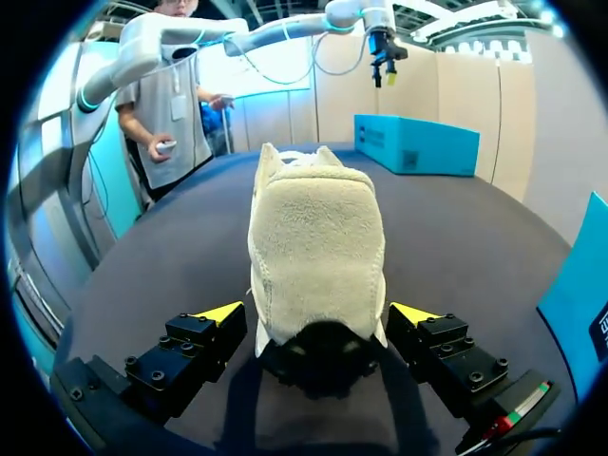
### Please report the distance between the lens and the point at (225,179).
19.7 inches.

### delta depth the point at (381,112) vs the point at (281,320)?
66.1 inches.

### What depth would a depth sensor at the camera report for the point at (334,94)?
64.7 inches.

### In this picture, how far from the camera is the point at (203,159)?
30.3 inches.

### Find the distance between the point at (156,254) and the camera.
9.0 inches.

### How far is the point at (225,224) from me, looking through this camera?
11.3 inches.

